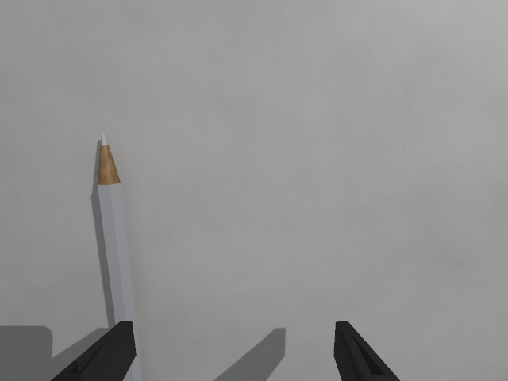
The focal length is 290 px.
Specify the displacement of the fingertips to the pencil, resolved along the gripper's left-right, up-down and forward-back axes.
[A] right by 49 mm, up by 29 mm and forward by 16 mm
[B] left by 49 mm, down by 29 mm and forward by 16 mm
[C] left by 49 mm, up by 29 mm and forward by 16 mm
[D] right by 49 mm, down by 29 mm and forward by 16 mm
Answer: [C] left by 49 mm, up by 29 mm and forward by 16 mm
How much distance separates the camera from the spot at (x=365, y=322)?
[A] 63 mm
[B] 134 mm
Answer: [B] 134 mm
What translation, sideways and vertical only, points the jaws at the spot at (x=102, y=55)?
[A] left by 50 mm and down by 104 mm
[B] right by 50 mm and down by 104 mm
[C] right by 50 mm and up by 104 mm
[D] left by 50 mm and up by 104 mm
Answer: [D] left by 50 mm and up by 104 mm
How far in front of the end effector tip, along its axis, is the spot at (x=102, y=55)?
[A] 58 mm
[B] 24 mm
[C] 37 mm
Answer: [B] 24 mm
